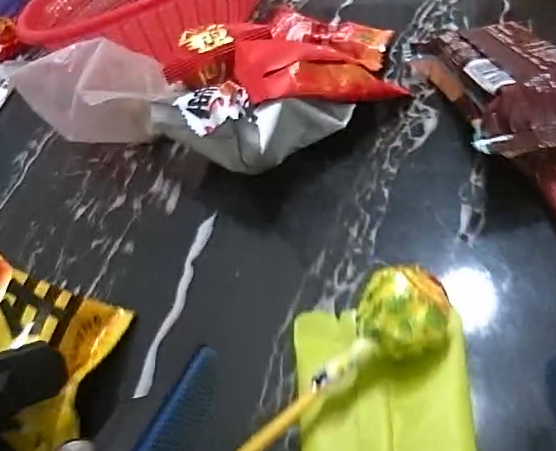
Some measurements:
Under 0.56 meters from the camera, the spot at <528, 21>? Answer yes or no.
yes
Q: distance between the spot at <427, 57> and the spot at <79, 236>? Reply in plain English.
Around 0.183 meters, point to point.
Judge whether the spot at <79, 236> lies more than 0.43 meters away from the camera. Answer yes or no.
no
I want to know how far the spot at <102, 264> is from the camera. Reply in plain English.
It's roughly 0.210 meters from the lens.
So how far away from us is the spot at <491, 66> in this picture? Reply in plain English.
Somewhere near 0.176 meters.
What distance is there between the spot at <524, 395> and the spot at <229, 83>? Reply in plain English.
My estimate is 0.162 meters.
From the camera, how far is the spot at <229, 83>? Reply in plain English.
I'd estimate 0.207 meters.
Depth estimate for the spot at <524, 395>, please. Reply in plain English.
It's roughly 0.132 meters from the lens.
